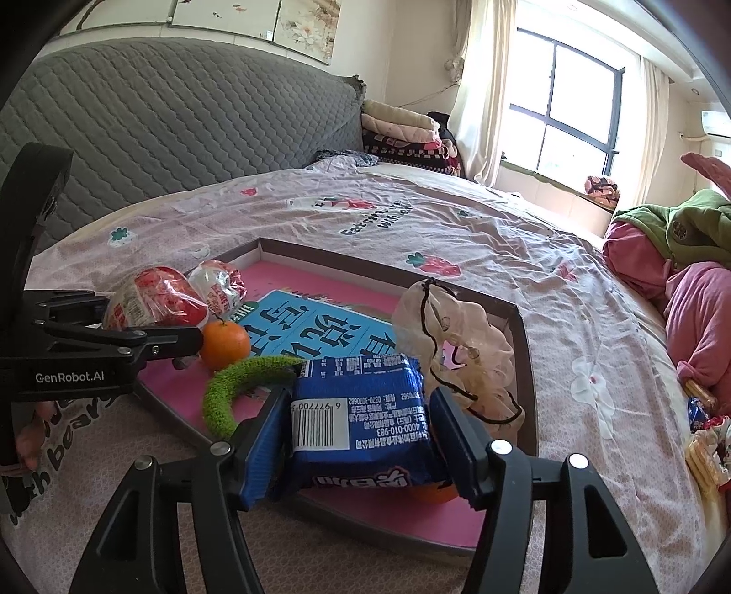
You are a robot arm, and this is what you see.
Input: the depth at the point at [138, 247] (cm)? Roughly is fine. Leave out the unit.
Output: 32
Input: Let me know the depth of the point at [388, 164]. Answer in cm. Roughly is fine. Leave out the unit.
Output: 147
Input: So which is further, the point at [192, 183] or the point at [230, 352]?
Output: point at [192, 183]
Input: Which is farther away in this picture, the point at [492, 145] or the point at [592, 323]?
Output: point at [492, 145]
